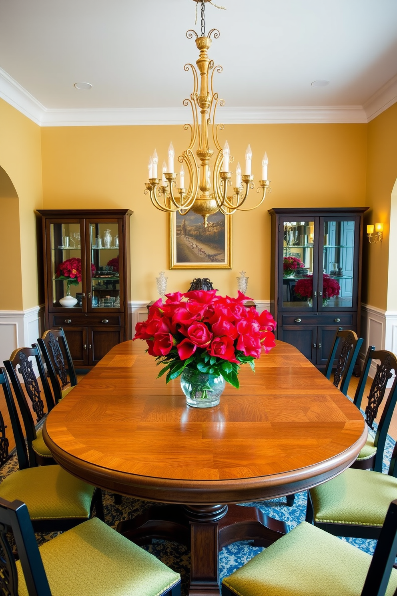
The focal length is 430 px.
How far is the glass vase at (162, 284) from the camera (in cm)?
487.1
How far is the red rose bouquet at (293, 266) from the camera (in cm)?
466.4
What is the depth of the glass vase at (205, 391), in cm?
174.4
